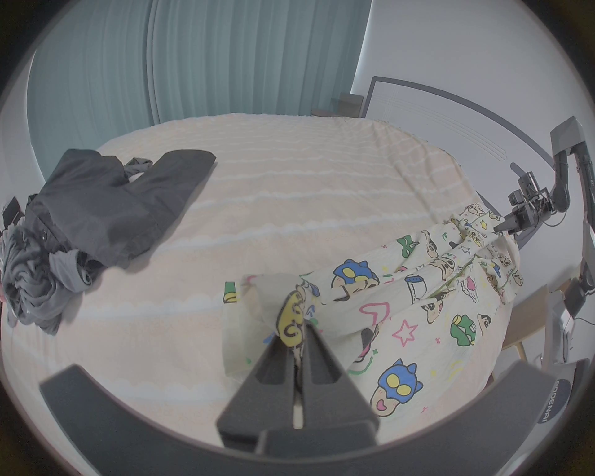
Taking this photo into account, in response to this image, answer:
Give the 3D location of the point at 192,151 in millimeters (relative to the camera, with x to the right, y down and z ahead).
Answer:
(-204, -171, 258)

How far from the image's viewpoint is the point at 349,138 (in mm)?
644

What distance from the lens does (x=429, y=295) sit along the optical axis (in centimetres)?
12.9

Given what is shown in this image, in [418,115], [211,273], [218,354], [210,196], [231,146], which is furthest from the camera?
[418,115]

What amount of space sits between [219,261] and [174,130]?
806 mm

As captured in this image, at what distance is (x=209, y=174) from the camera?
281 mm

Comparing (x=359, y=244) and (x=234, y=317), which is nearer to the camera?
(x=234, y=317)

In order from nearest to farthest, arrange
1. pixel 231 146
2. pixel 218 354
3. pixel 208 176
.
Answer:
pixel 218 354 → pixel 208 176 → pixel 231 146

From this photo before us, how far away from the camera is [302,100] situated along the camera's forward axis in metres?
1.20

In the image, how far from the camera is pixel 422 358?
106 millimetres

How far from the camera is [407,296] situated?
4.55 inches

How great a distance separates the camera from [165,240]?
0.17 meters

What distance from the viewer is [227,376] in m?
0.10

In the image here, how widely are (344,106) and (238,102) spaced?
3.091 feet

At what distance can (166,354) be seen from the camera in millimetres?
93

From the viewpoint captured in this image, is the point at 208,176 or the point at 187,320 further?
the point at 208,176

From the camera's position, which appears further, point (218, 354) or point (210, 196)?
point (210, 196)

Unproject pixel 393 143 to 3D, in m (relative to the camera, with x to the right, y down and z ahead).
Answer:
(0.433, -0.424, 0.590)

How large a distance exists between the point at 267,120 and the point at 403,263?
0.90 m

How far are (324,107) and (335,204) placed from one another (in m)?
1.67

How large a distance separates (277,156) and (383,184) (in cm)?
27.1

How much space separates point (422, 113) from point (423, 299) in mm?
1260

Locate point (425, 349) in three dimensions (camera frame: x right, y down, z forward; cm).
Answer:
(12.8, 11.0, 11.2)
